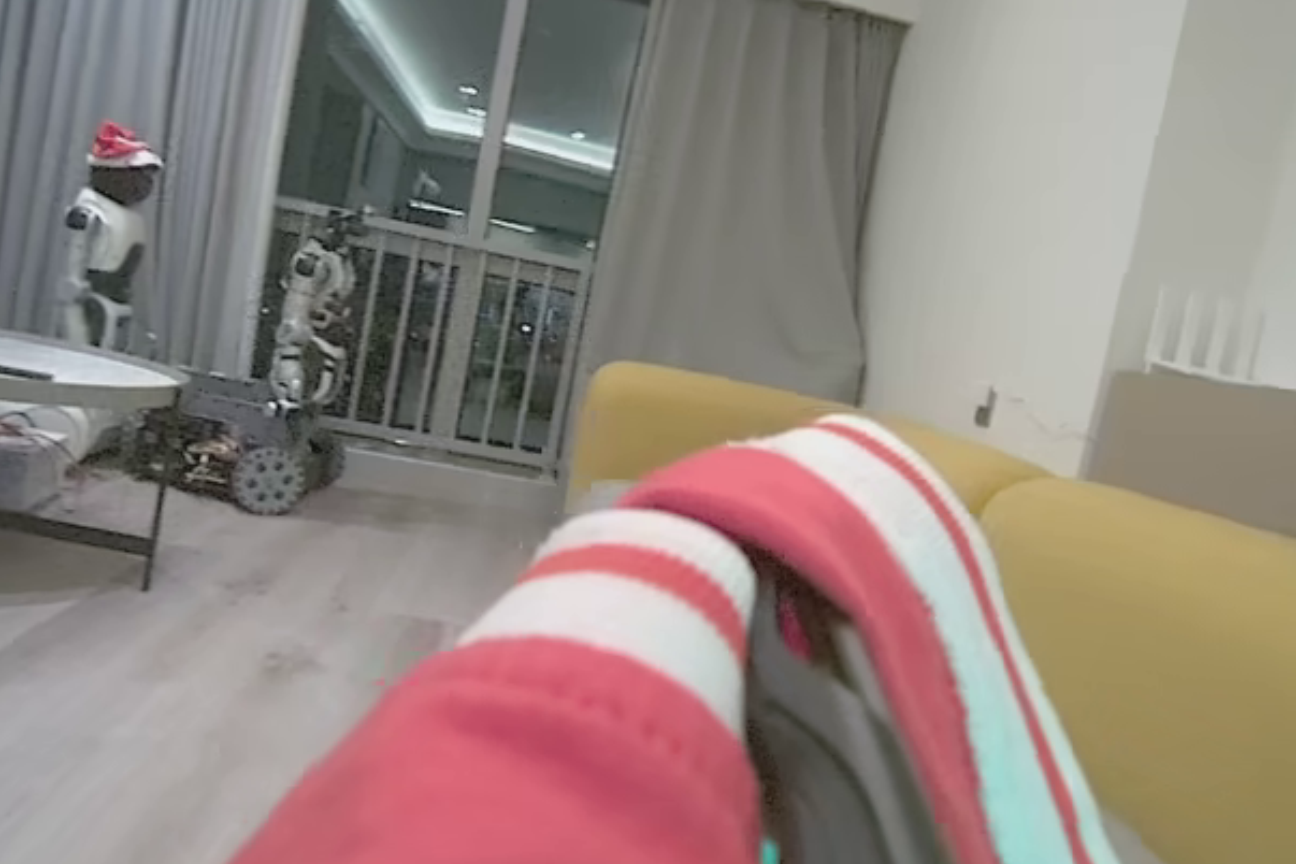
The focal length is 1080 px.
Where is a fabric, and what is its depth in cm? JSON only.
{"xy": [753, 130], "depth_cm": 399.1}
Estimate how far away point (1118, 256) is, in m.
2.246
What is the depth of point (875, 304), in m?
3.802
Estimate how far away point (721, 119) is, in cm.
398.3
